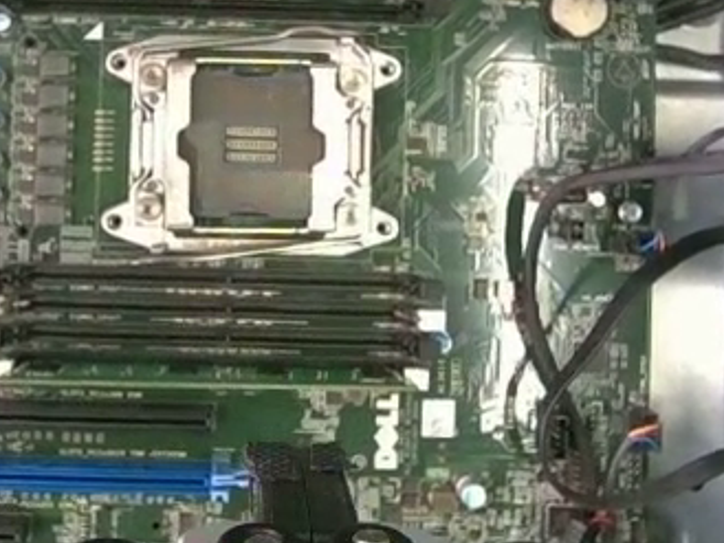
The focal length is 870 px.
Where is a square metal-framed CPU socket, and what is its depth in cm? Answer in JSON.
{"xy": [249, 130], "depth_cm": 30.7}
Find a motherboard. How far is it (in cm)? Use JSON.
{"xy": [141, 198], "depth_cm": 30.2}
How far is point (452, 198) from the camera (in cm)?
31.0
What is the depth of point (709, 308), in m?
0.33
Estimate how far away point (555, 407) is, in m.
0.30
